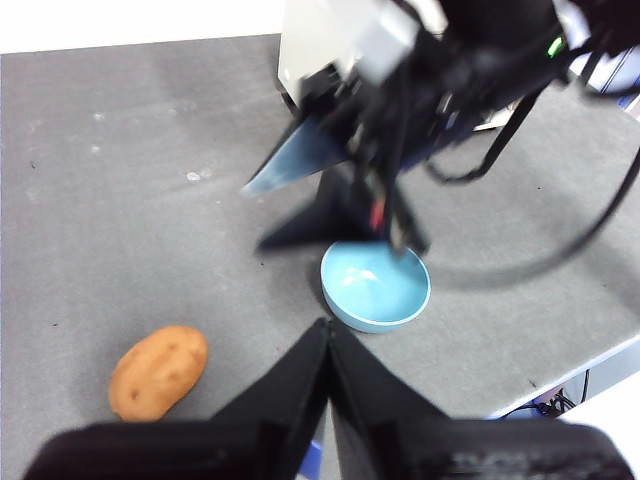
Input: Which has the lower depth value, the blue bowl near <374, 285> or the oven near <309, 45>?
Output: The blue bowl.
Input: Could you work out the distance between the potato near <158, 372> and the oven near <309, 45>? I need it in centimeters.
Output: That's roughly 46.3 centimeters.
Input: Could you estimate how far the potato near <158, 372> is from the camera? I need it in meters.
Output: Somewhere near 0.384 meters.
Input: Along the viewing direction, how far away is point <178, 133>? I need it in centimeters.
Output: The camera is 66.7 centimeters from point <178, 133>.
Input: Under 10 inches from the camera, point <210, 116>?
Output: nope
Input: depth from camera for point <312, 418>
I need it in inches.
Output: I'd estimate 3.8 inches.
